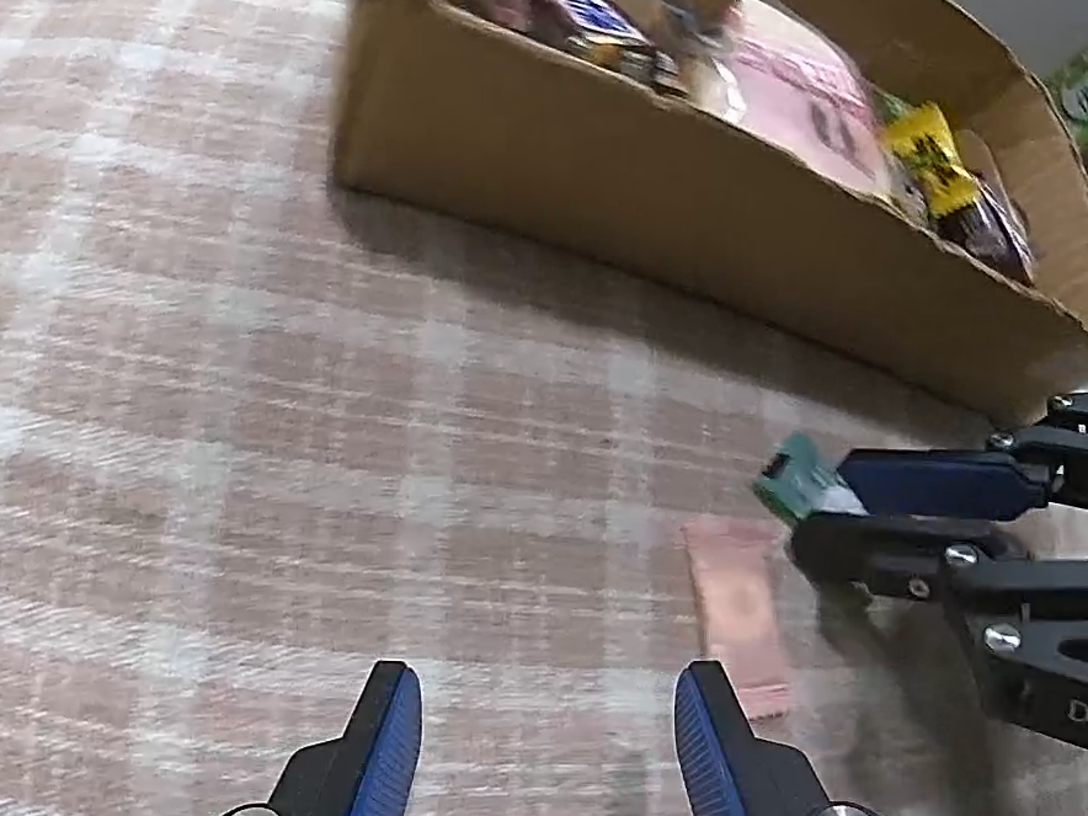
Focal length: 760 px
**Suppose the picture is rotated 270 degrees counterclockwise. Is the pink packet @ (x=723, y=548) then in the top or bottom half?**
bottom

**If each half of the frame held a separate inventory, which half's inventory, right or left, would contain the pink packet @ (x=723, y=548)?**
right

